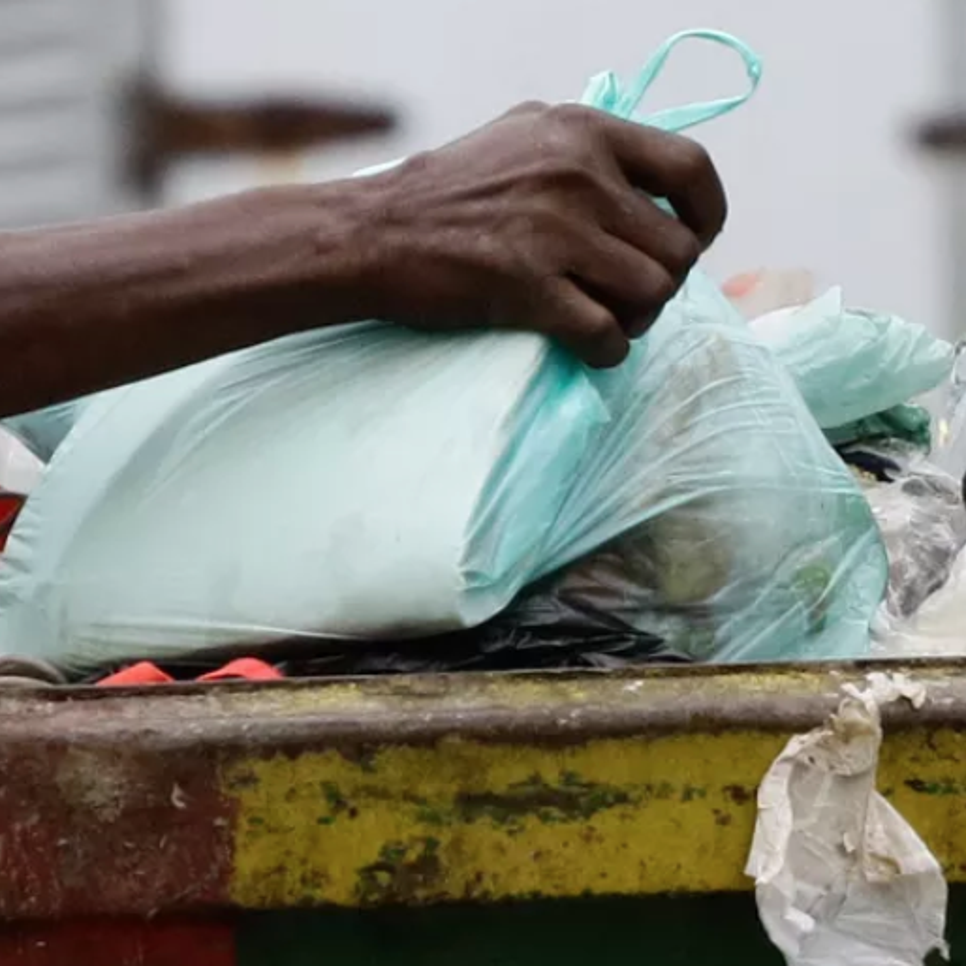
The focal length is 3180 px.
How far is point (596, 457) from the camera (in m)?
1.086
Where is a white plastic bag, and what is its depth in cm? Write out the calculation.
Pixel: (450, 491)
Endpoints: (15, 527), (837, 461)
Size in the image = √((837 - 15)² + (527 - 461)²) = 825 px
Real size ≈ 27.9 cm
Depth = focal length × real size / size in the image = 3180 × 27.9 / 825 = 107.5 cm
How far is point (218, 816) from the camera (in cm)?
85.8
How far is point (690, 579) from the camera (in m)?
1.085
